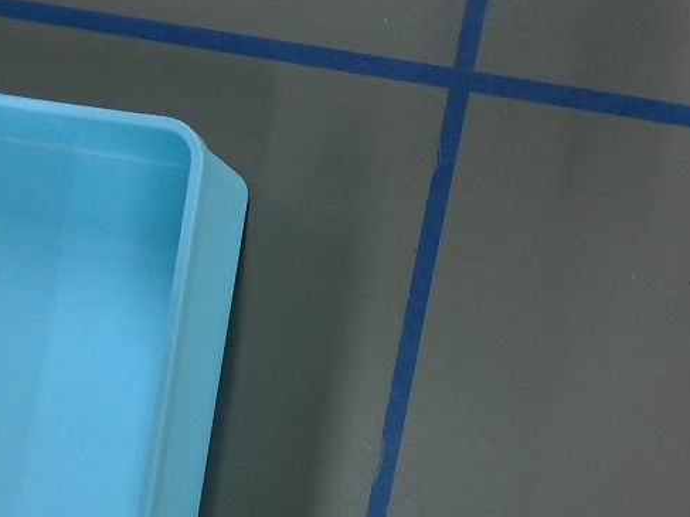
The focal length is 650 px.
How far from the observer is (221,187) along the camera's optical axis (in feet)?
0.901

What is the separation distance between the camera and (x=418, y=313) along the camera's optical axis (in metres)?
0.336

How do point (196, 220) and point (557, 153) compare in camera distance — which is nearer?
point (196, 220)

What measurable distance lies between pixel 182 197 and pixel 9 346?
125 millimetres

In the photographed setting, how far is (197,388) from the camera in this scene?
0.965 ft

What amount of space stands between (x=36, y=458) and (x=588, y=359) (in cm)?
29.7

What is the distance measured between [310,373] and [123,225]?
0.126 metres

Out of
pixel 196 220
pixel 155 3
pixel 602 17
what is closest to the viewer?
pixel 196 220

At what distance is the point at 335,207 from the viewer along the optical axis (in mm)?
339

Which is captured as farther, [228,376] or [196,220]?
[228,376]

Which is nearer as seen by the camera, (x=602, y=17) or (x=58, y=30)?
(x=602, y=17)

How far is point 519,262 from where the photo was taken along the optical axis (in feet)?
1.085

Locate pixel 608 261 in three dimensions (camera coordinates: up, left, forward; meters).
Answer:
(-0.001, -0.132, 0.327)

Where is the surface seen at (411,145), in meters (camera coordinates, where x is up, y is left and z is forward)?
(0.058, -0.034, 0.334)

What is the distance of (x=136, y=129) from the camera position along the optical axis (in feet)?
0.814

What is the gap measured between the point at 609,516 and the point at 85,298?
295 millimetres

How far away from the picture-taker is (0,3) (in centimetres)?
35.4

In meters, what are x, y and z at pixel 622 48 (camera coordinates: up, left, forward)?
(0.104, -0.138, 0.324)

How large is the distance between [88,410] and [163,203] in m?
0.118

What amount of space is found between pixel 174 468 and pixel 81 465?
0.351 ft

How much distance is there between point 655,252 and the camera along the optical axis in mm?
324

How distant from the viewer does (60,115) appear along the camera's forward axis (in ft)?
0.799

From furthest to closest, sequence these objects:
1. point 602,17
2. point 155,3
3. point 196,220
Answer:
point 155,3 > point 602,17 > point 196,220
